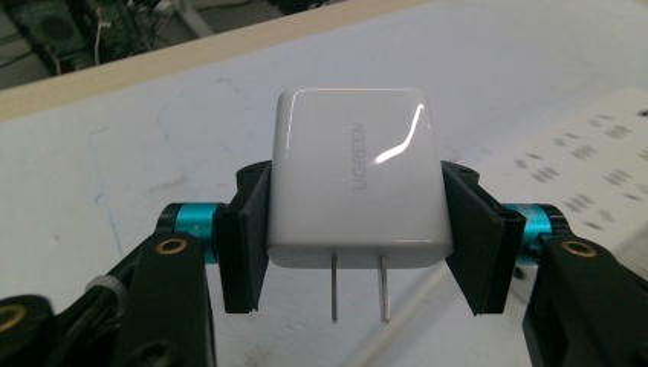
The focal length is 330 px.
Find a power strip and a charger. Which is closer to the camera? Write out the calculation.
Power strip: at (575, 168), depth ~ 22.2 cm
Charger: at (358, 208), depth ~ 9.2 cm
Comparison: 9.2 < 22.2
Closer: charger
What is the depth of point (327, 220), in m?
0.090
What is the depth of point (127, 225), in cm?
21.6
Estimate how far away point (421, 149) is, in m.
0.101
